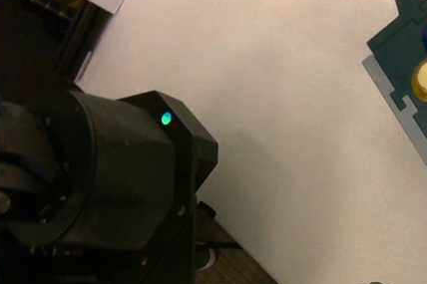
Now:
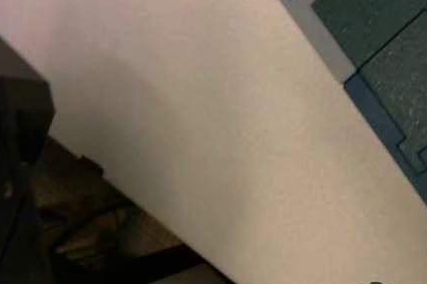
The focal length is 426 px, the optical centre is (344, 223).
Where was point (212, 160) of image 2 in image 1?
[308, 214]
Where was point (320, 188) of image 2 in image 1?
[391, 243]
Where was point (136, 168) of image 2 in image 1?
[245, 215]
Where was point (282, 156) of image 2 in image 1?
[365, 216]
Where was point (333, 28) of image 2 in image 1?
[425, 131]
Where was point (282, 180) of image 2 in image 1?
[362, 234]
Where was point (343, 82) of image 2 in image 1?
out of view
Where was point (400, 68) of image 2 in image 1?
out of view
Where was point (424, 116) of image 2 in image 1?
out of view
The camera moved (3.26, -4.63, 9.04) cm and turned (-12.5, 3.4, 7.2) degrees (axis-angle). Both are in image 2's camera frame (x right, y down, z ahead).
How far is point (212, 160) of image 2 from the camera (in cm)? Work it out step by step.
In image 1: (308, 214)
Lens distortion: small
Corrected for the turn = (308, 214) rotated by (12.5, -3.4, -7.2) degrees = (274, 125)
Parallax in x = 274 − 212 = 62 px
Pixels from centre = 274 − 344 = -70 px
Depth = (focal length × move right − pixels from centre × move ahead) ÷ parallax = (426 × 3.26 − (-70) × 9.04) ÷ 62 = (1388.76 − (-632.8)) ÷ 62 = 2021.56 ÷ 62 = 32.6 cm
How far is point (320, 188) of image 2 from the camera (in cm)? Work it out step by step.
In image 1: (391, 243)
Lens distortion: small
Corrected for the turn = (391, 243) rotated by (12.5, -3.4, -7.2) degrees = (362, 145)
Parallax in y = 145 − 188 = -43 px
Pixels from centre = 145 − 223 = -78 px
Depth = (focal length × move down − pixels from centre × move ahead) ÷ parallax = (426 × (-4.63) − (-78) × 9.04) ÷ (-43) = (-1972.38 − (-705.12)) ÷ (-43) = -1267.26 ÷ (-43) = 29.5 cm
